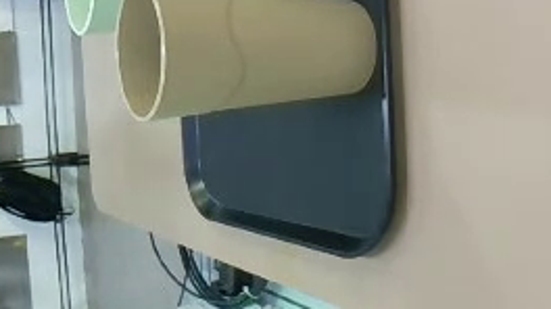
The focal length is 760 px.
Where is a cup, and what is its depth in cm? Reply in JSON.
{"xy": [203, 51], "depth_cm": 42.7}
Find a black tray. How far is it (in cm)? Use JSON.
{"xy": [301, 172], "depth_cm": 60.0}
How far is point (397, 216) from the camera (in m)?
0.497
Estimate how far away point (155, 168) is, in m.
0.908
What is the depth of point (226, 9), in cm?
43.8
